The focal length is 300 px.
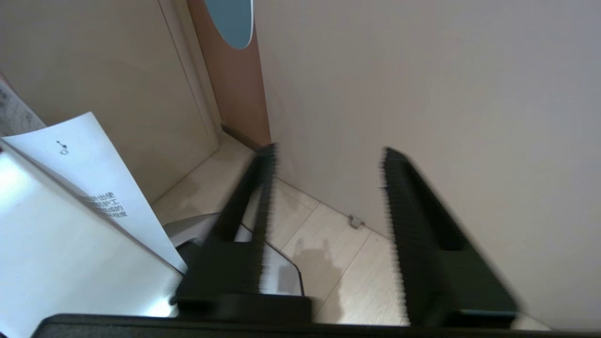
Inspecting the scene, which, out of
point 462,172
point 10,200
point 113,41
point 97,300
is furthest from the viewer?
point 113,41

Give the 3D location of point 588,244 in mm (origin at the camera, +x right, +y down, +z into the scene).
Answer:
(501, 127, 517)

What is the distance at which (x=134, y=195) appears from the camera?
0.255m

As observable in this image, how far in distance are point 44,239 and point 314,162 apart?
61.9cm

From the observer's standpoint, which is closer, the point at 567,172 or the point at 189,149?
the point at 567,172

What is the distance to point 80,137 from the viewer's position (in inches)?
8.64

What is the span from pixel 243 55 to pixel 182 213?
507 millimetres

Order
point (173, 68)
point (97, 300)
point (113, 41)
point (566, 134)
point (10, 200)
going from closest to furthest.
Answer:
point (10, 200) → point (97, 300) → point (566, 134) → point (113, 41) → point (173, 68)

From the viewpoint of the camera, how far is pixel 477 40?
0.372 m

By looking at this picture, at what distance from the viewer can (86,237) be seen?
231mm

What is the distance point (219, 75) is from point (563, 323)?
115.0 centimetres

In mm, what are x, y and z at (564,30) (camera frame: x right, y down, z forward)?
(285, -154, 321)

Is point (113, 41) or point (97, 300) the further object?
point (113, 41)

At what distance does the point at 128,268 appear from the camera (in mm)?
279

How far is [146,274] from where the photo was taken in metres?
0.300

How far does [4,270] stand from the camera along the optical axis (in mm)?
197

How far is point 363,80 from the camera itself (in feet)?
1.669

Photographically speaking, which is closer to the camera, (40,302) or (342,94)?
(40,302)

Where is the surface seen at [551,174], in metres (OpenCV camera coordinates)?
(0.384, 0.004, 0.454)

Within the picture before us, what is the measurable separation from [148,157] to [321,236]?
577mm

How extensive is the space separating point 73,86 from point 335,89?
58.2 cm

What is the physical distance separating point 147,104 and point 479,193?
0.844m

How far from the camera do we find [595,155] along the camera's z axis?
39.9 cm
